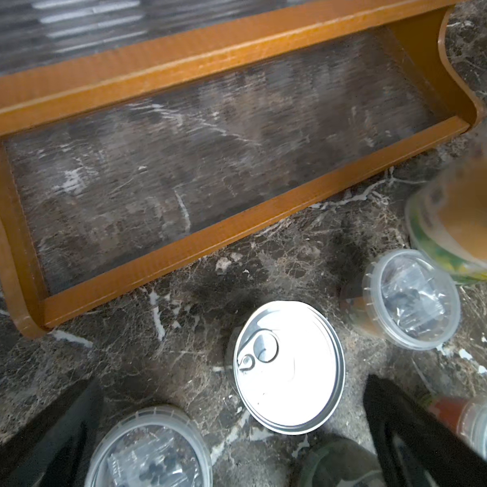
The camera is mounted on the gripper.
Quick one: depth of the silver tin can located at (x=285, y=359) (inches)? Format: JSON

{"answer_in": 7.1}

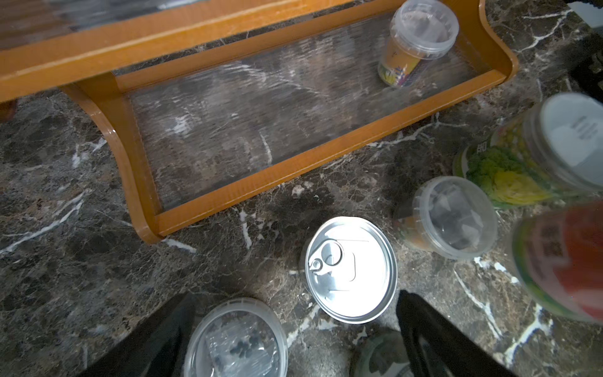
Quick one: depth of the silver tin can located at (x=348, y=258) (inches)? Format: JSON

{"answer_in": 6.8}

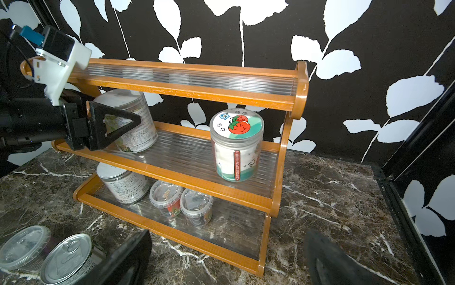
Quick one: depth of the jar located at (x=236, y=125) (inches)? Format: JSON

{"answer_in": 9.4}

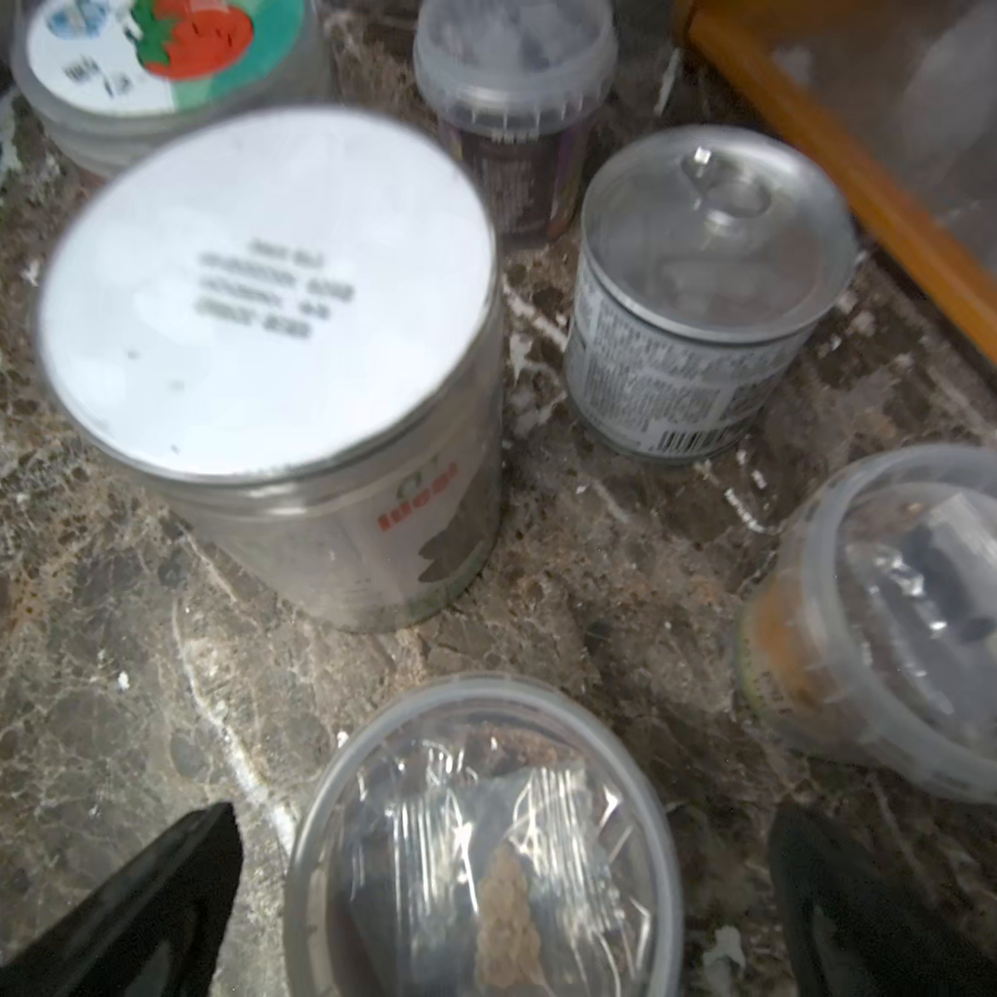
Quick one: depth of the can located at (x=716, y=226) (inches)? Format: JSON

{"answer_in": 6.3}

